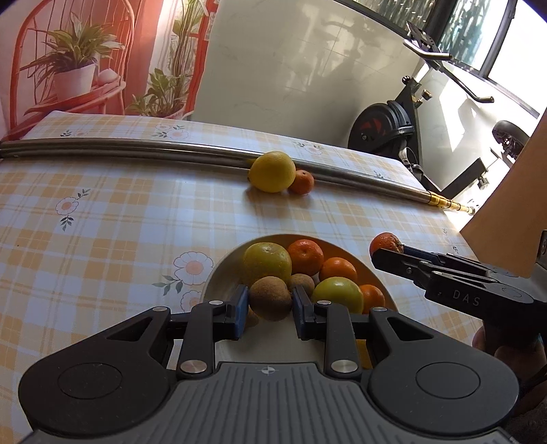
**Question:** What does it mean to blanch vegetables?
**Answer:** Boil them briefly, then cool them quickly

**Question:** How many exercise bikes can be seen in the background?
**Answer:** Just one

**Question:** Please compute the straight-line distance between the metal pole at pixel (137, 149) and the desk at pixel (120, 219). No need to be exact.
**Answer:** I'd say 12cm.

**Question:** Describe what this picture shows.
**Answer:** A black gripper reaches over a table with a flowered, checked cloth, where round yellow and orange fruit-like items sit in a light-coloured dish, with a potted plant and an exercise bike behind.

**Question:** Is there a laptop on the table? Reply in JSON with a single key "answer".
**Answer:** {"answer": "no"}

